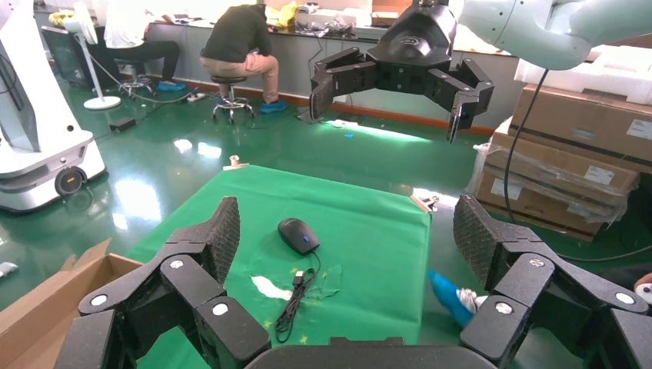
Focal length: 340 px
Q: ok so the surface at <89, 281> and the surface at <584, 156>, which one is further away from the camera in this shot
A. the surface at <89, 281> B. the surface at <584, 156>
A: B
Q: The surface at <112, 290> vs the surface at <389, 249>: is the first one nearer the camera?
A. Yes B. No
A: A
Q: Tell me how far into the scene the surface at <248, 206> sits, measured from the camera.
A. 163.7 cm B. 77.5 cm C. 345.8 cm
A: B
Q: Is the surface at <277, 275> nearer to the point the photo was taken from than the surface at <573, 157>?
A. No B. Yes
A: B
